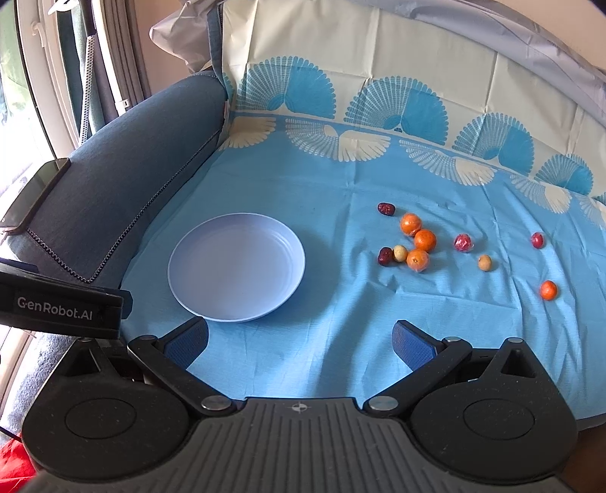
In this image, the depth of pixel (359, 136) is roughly 0.658 metres.
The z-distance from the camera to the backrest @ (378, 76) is 0.573 metres.
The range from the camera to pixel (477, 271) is 0.405 metres.
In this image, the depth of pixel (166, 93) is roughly 0.537 metres.
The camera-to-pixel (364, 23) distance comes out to 0.496 metres.
